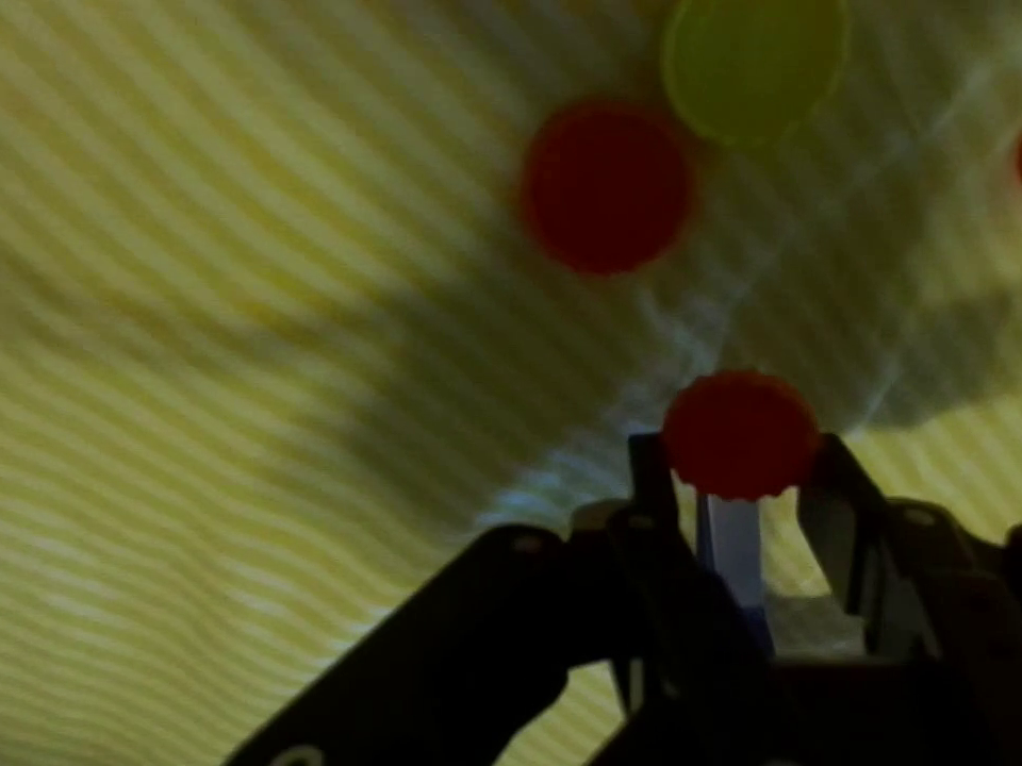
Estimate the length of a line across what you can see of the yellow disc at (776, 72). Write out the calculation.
Actual span ≈ 3.1 cm
Opposite edges: (662, 72), (839, 72)
Apparent span = 839 - 662 = 177 px
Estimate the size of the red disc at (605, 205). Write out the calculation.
Actual span ≈ 3.1 cm
Opposite edges: (599, 273), (616, 101)
Apparent span = √((616 - 599)² + (273 - 101)²) = 173 px
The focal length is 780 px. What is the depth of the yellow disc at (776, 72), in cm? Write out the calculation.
Distance = focal length · actual span / apparent span = 780 · 3.1 / 177 = 13.7 cm
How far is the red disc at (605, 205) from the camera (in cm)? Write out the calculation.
Distance = focal length · actual span / apparent span = 780 · 3.1 / 173 = 14.0 cm
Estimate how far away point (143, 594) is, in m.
0.193
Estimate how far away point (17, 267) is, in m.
0.145
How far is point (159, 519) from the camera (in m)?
0.180
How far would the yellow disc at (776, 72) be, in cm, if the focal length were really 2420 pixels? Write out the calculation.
Distance = focal length · actual span / apparent span = 2420 · 3.1 / 177 = 42.4 cm
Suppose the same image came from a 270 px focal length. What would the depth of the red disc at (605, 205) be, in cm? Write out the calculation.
Distance = focal length · actual span / apparent span = 270 · 3.1 / 173 = 4.8 cm
